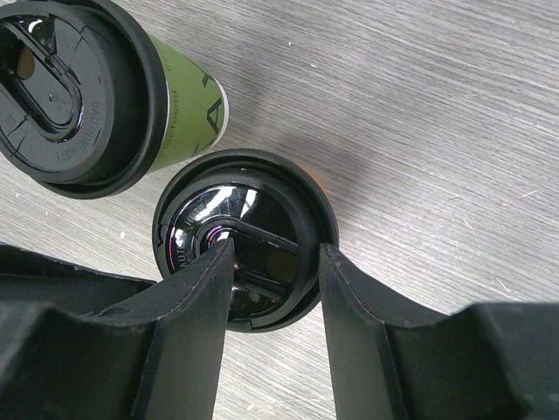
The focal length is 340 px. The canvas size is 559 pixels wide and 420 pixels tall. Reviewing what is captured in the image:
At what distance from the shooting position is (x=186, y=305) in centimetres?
7.8

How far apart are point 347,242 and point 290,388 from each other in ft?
0.451

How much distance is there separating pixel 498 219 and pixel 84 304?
23.3 centimetres

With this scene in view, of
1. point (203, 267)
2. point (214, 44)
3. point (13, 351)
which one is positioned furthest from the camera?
point (214, 44)

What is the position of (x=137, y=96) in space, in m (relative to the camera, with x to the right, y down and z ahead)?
(-0.059, -0.046, 0.140)

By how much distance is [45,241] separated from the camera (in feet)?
1.037

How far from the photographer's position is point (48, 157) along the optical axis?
146 mm

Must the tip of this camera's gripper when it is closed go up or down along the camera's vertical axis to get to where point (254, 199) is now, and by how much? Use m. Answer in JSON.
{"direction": "up", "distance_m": 0.022}

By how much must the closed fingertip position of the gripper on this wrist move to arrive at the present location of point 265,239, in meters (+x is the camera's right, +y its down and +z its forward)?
(-0.004, -0.005, -0.003)

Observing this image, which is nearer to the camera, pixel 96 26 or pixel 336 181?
pixel 96 26

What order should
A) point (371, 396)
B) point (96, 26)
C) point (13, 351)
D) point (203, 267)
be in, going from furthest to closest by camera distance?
point (96, 26)
point (203, 267)
point (371, 396)
point (13, 351)

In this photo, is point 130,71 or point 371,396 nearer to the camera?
point 371,396

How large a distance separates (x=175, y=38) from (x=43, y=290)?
0.635 ft

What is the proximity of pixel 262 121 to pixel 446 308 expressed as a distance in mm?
183

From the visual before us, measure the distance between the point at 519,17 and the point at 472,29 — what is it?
23 mm

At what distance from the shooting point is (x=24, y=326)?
3.3 cm

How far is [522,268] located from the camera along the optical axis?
0.219m

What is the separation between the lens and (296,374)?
0.279 meters

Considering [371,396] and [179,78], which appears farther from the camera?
[179,78]

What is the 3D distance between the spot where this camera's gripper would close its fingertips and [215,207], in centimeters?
3.2

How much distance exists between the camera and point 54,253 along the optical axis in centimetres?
31.6

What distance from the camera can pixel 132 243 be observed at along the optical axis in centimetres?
29.1

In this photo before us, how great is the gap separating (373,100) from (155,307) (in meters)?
0.192

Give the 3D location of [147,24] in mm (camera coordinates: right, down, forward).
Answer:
(-97, -134, 246)

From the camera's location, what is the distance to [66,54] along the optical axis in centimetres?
13.3

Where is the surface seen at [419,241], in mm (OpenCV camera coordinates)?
(94, 22, 232)

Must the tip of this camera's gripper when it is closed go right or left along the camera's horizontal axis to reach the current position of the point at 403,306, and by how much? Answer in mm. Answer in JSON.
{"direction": "right", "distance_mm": 31}
